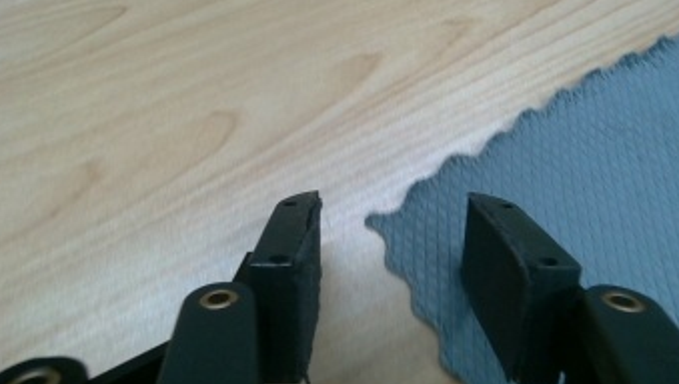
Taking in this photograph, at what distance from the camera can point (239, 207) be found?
4.76 inches

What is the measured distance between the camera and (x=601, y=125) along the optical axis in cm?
13.1

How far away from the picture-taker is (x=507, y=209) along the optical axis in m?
0.087

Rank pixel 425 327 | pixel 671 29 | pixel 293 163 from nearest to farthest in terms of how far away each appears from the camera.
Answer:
pixel 425 327
pixel 293 163
pixel 671 29

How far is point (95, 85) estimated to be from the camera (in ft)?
0.467

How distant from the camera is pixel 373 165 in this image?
0.126 m

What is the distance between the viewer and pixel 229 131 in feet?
0.436

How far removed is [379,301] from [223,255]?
0.042m

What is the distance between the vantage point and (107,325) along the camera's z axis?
10.7 cm

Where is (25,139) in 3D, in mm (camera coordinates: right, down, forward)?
(-95, -16, 133)

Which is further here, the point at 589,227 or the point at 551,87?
the point at 551,87

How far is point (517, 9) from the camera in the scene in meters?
0.155

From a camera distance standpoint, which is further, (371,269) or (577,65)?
(577,65)

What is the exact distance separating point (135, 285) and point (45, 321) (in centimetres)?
2.2

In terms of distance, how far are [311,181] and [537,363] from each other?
0.245 feet

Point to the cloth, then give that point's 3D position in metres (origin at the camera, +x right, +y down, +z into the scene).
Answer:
(627,195), at (0.082, 0.001, 0.120)

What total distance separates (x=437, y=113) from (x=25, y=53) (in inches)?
5.45

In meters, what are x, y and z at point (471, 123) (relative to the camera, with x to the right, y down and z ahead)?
(0.040, -0.021, 0.133)
